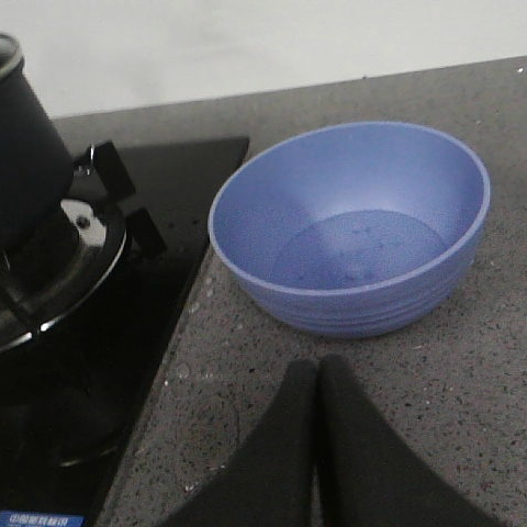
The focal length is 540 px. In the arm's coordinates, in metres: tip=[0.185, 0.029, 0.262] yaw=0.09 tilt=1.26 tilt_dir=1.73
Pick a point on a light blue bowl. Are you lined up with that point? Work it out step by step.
Light blue bowl: at (347, 227)
Spot straight below the gripper: below the image
Gap right in the image ≈ -0.006 m
Gap up in the image ≈ 0.211 m
Image right, in the arm's axes = (cos(yaw), sin(yaw)) = (cos(0.09), sin(0.09)) = (0.996, 0.090)
Image up, in the arm's axes = (-sin(yaw), cos(yaw)) = (-0.090, 0.996)
Move = gap right · image right + gap up · image up = -0.006 · (0.996, 0.090) + 0.211 · (-0.090, 0.996) = (-0.025, 0.210) m
Goal = tip + move = (0.185, 0.029) + (-0.025, 0.210) = (0.160, 0.239) m
Length of the move = √((-0.025)² + 0.210²) = 0.211 m
Lined up (within 0.02 m)? 0.211 ≥ 0.02, so no
